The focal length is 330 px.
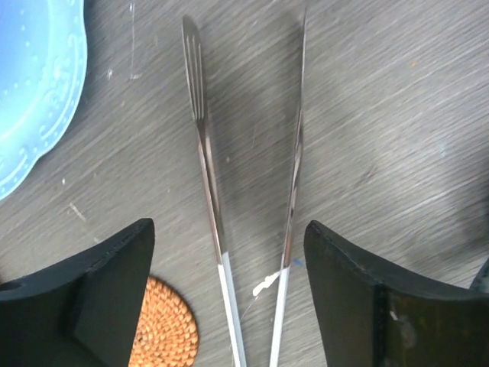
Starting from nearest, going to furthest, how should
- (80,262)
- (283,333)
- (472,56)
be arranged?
1. (80,262)
2. (472,56)
3. (283,333)

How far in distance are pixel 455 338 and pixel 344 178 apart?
6.40 inches

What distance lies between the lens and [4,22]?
0.692ft

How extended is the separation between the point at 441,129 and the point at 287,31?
108mm

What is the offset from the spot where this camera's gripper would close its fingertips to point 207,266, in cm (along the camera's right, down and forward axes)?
(-1.8, 4.1, 9.0)

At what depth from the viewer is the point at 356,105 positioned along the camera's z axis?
0.201 metres

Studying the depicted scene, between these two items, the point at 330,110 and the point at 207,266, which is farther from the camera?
the point at 207,266

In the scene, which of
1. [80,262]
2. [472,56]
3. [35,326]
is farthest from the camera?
[472,56]

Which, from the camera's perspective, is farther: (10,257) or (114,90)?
(10,257)

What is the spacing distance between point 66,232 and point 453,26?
0.288 meters

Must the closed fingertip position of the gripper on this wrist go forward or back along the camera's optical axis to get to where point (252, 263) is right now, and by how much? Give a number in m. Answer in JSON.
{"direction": "forward", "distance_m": 0.085}

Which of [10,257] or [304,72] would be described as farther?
[10,257]

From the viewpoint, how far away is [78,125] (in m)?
0.226

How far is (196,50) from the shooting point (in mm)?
205

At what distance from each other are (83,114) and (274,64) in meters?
0.133

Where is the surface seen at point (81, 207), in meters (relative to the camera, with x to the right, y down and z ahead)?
(-0.121, 0.018, 0.240)

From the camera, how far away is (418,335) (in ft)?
0.197

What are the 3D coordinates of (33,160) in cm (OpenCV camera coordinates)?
(-14.1, -1.5, 21.5)

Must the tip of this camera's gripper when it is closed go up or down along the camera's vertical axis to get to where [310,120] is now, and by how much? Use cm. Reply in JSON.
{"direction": "up", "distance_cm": 5.9}

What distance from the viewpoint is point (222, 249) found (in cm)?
23.4

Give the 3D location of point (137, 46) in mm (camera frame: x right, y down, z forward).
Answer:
(-68, -87, 208)

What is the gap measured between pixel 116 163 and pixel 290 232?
129 mm

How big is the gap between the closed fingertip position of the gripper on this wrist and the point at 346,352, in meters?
0.071

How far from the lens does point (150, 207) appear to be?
0.233 metres

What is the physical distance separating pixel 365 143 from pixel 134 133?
0.150 meters

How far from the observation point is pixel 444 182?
0.672ft

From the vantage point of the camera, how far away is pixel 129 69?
0.697ft
